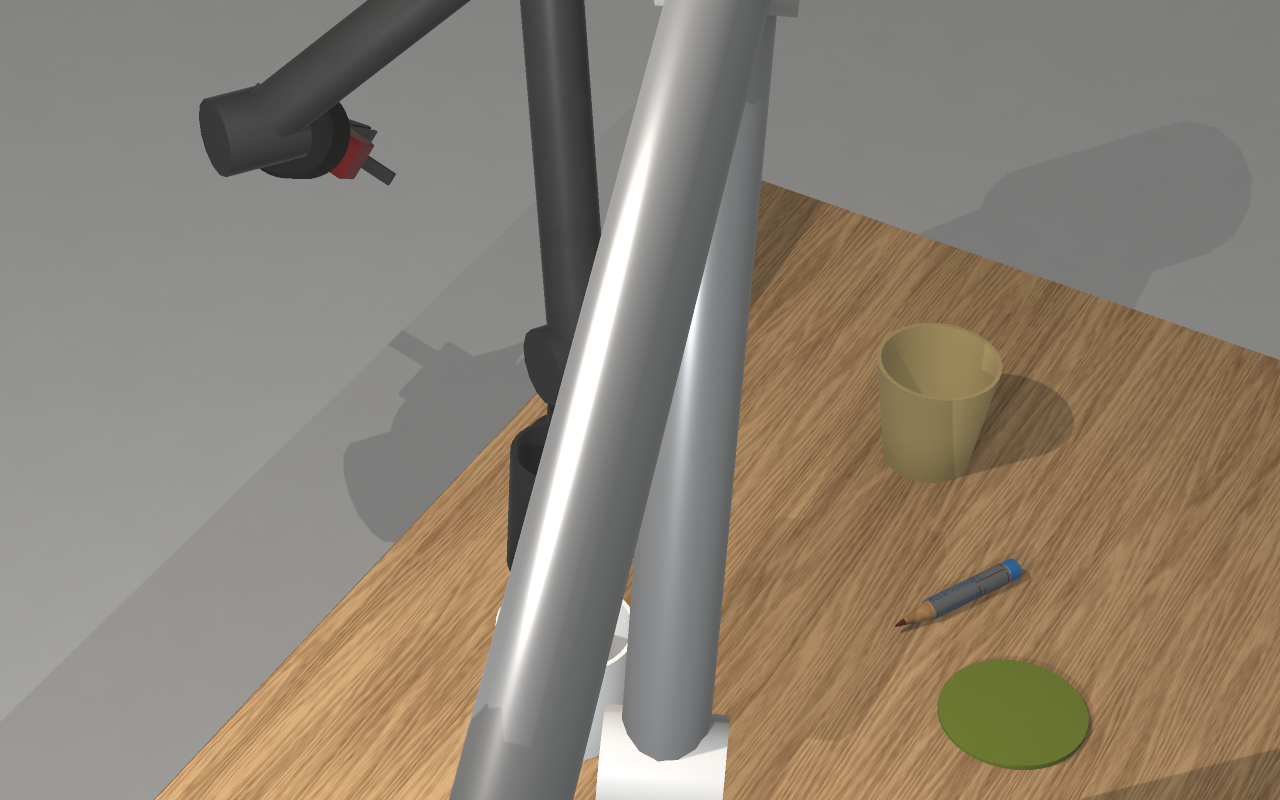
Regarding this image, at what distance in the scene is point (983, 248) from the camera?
3508 mm

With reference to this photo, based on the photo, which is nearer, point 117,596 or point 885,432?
point 885,432

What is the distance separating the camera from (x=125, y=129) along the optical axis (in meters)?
3.606

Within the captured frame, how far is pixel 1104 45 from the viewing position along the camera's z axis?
3.868m

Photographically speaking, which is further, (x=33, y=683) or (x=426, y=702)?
(x=33, y=683)

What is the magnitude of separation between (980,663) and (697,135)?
69.4 cm

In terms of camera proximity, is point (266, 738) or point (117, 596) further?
point (117, 596)

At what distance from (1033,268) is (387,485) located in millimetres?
830

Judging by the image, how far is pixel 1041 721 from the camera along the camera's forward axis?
1994 millimetres

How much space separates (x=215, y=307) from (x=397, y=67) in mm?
530

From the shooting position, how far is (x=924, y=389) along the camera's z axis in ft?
7.258

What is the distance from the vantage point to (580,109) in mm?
2001

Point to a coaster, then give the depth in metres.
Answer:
[1012, 714], 1.998 metres

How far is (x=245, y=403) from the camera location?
10.558ft

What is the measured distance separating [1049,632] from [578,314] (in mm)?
387

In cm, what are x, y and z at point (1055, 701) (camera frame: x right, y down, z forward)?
(27.5, 20.0, 200.9)

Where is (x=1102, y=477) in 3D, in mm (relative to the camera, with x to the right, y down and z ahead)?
(335, 56, 2199)

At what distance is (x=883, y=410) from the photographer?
2.167m
